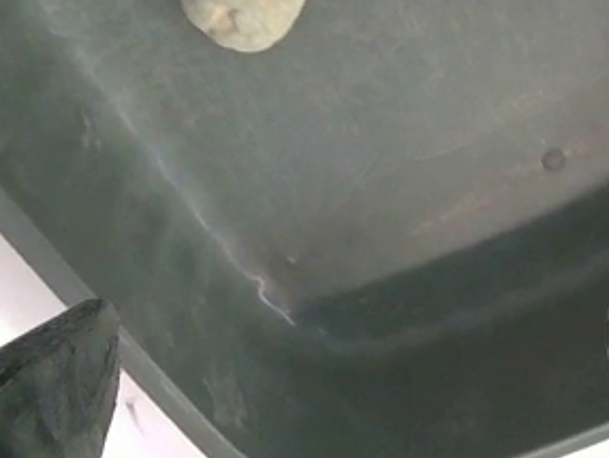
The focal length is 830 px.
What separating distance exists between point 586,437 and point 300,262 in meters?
0.105

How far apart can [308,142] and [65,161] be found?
0.240 ft

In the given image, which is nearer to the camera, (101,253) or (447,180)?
(101,253)

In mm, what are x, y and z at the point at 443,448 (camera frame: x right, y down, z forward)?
(43, 68, 256)

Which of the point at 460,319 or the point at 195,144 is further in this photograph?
the point at 460,319

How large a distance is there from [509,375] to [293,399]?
0.070 meters

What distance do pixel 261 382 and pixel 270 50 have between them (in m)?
0.101

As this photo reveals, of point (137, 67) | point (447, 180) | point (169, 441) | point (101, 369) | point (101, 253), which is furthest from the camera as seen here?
point (169, 441)

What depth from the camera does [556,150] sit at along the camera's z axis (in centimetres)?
26.2

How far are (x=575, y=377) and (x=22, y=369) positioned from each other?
18.9cm

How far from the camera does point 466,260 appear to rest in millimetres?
280

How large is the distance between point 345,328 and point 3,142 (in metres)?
0.132

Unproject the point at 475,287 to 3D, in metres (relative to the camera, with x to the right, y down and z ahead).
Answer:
(0.059, 0.020, 0.282)

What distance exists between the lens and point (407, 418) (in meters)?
0.267

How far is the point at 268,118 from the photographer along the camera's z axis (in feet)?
0.827

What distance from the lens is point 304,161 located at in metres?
0.260

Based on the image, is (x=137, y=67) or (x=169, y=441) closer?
(x=137, y=67)

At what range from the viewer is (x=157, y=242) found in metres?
0.245

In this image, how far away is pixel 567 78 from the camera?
249 mm

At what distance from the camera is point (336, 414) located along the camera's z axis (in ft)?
0.888

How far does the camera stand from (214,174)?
0.260 m

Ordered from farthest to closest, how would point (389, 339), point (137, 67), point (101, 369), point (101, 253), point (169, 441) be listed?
point (169, 441), point (389, 339), point (137, 67), point (101, 253), point (101, 369)

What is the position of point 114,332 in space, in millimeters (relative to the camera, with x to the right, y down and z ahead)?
(-34, 19, 153)
